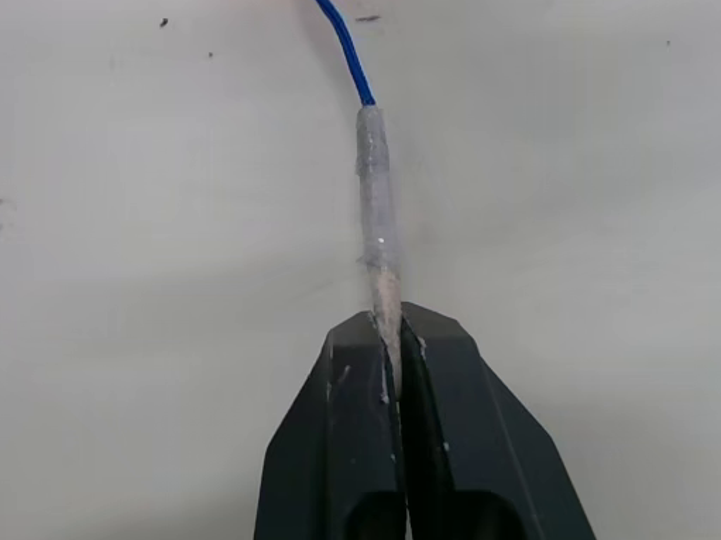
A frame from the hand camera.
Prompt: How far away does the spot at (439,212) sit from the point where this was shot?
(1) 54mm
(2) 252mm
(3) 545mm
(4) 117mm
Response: (4)

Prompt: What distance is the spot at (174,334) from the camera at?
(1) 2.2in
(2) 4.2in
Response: (2)

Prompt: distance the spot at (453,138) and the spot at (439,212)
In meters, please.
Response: 0.019m

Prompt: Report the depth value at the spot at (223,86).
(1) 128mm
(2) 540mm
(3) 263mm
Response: (1)

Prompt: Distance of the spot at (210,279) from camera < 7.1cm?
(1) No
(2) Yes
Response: (1)

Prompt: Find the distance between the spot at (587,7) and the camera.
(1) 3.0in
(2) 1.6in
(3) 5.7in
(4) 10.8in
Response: (3)

